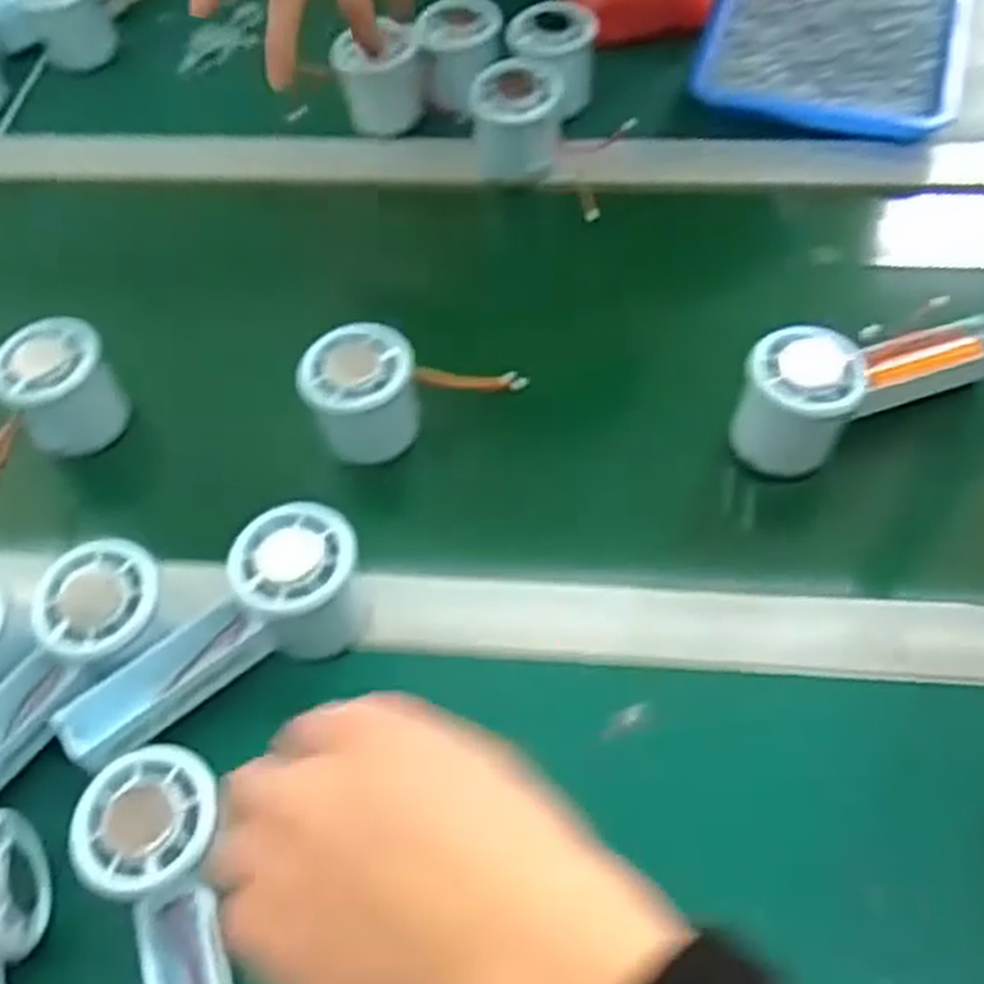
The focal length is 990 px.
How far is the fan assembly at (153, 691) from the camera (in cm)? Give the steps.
Endpoints: (52, 718), (356, 572)
Actual size ≈ 15.9 cm
Apparent size = √((356 - 52)² + (718 - 572)²) = 337 px
Distance from the camera = focal length · actual size / apparent size = 990 · 15.9 / 337 = 46.7 cm
